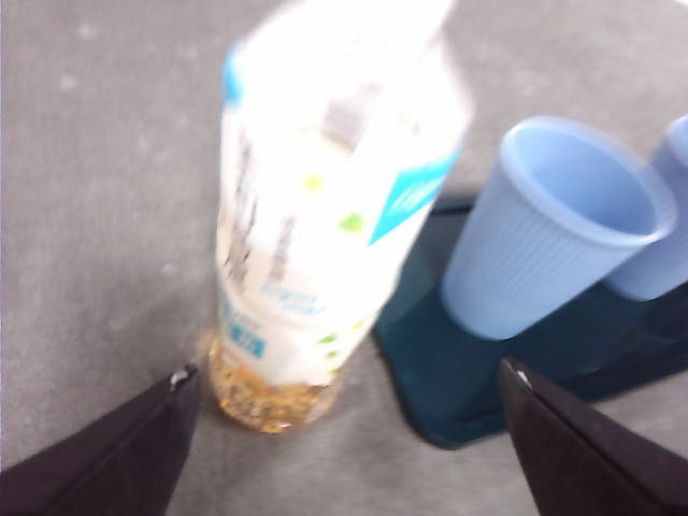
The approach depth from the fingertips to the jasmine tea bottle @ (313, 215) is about 0.009 metres.
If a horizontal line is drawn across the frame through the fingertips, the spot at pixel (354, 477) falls below it.
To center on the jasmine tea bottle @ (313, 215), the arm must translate left.
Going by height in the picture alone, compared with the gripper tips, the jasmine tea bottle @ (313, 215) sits higher.
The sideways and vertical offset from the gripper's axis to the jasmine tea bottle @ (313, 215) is 0.010 metres left and 0.039 metres up.
